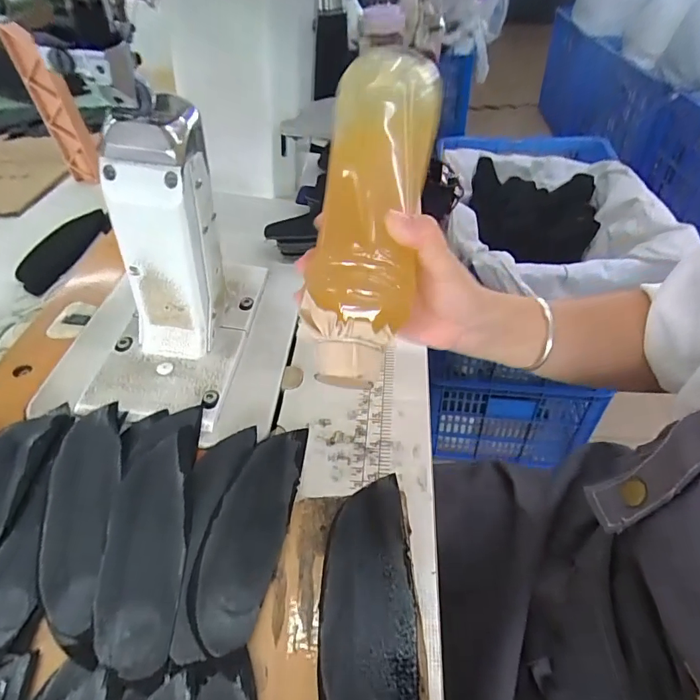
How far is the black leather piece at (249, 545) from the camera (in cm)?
27.9
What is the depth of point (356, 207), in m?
0.258
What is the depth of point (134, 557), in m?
0.266
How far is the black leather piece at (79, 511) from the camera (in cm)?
28.0
